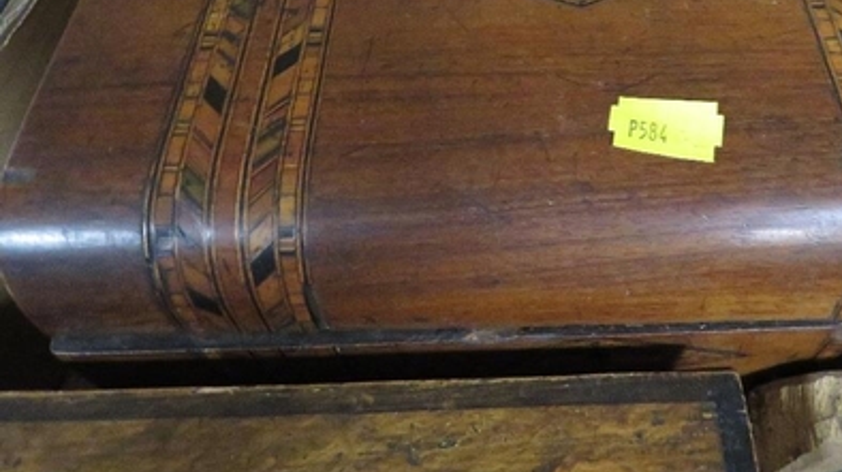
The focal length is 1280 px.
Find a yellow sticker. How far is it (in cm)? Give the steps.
Location: (667, 127)
Opposite edges: (610, 120), (723, 135)
Size in the image = √((723 − 610)² + (135 − 120)²) = 114 px
Real size ≈ 2.6 cm
Depth = focal length × real size ÷ size in the image = 1280 × 2.6 ÷ 114 = 29.2 cm
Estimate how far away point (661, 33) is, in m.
0.30
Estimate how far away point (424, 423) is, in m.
0.28
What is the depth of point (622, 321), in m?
0.29
